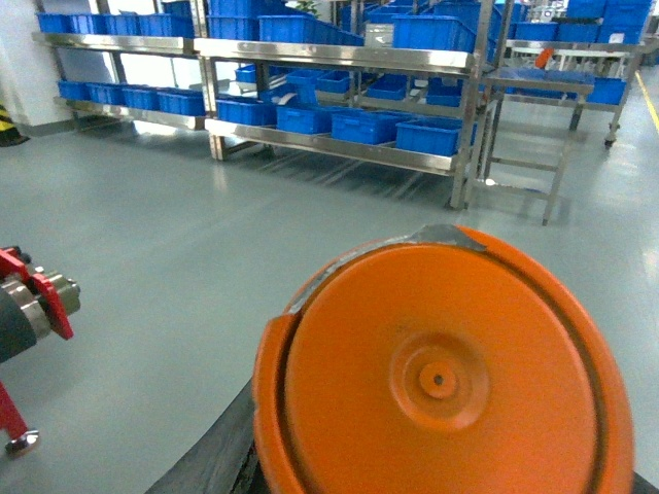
Question: Now find how far pixel (x=479, y=36) is from pixel (x=580, y=373). Give it in inches. Answer in JSON.
Answer: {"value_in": 96.5}

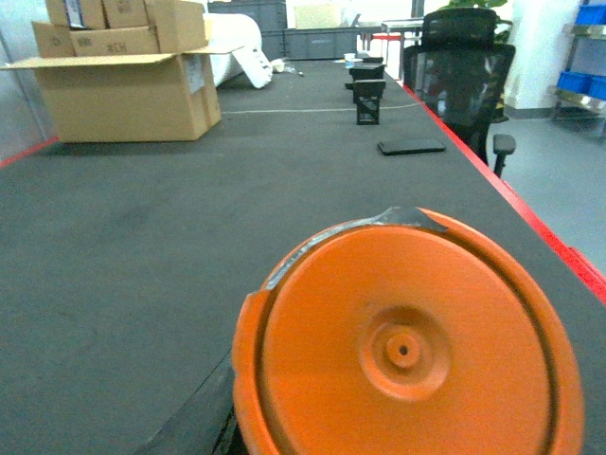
Question: Now find how far pixel (x=366, y=147) is from pixel (x=176, y=195). Give it in inches. Answer in JSON.
Answer: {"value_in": 20.8}

